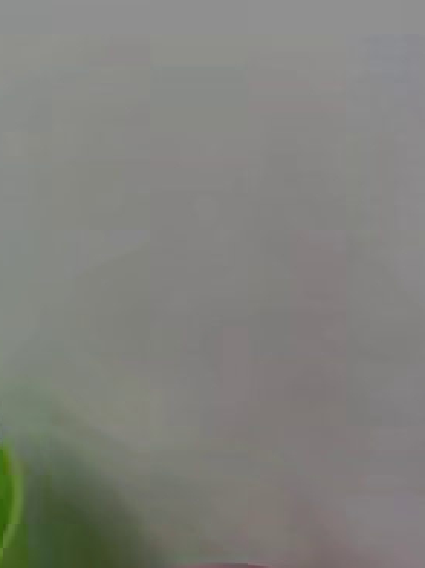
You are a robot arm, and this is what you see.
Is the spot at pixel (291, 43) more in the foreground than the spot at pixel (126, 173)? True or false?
True.
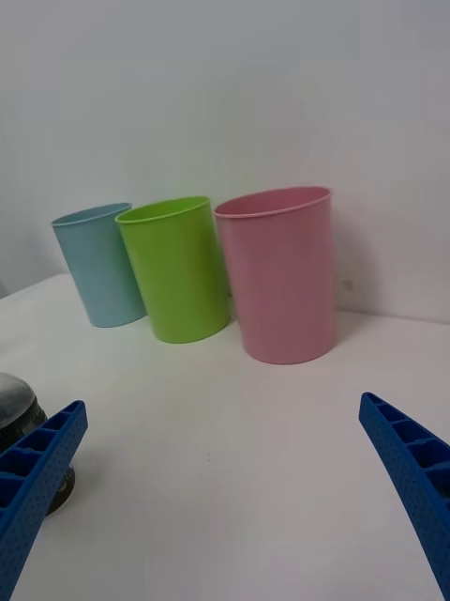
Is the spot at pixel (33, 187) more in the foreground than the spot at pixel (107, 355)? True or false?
False.
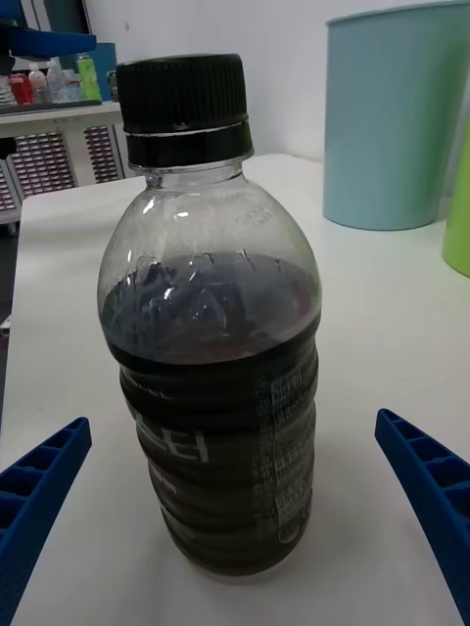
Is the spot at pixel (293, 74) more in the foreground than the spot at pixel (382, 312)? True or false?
False.
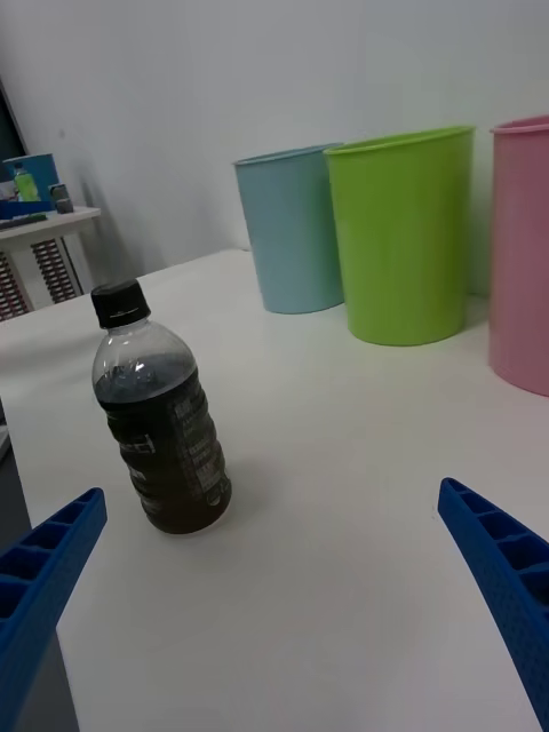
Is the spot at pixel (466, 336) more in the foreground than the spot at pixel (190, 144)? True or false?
True.
